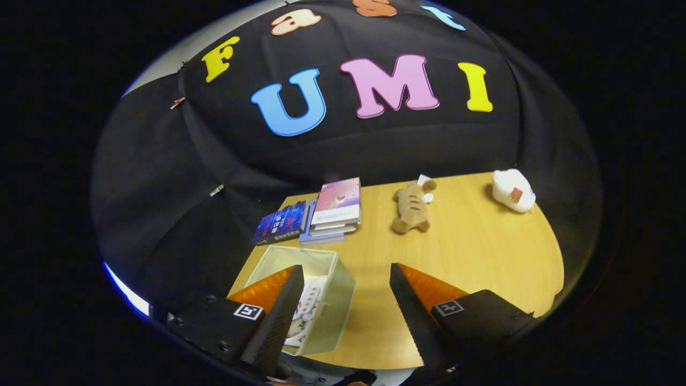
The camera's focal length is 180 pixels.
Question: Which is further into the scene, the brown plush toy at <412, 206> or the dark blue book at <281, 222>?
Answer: the dark blue book

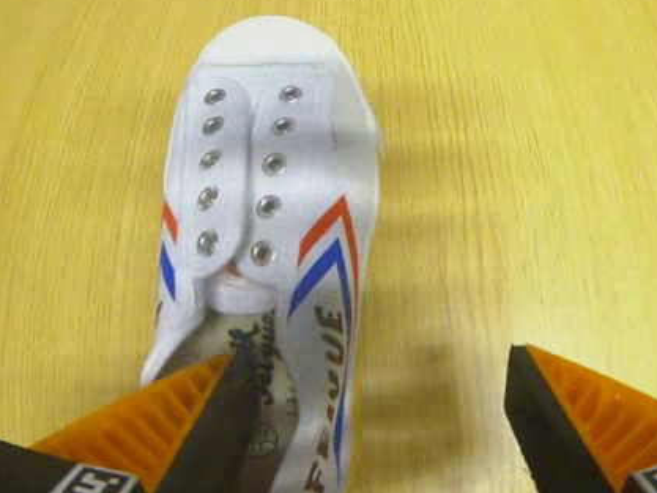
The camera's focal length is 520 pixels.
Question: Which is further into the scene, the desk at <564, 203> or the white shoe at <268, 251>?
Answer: the desk

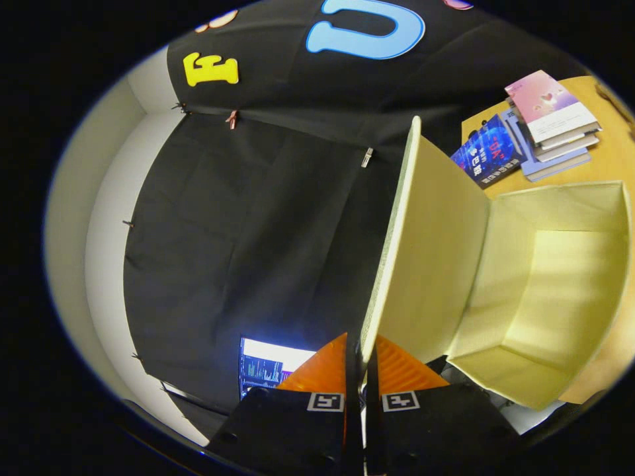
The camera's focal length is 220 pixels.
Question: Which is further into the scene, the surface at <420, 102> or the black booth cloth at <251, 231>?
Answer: the black booth cloth at <251, 231>

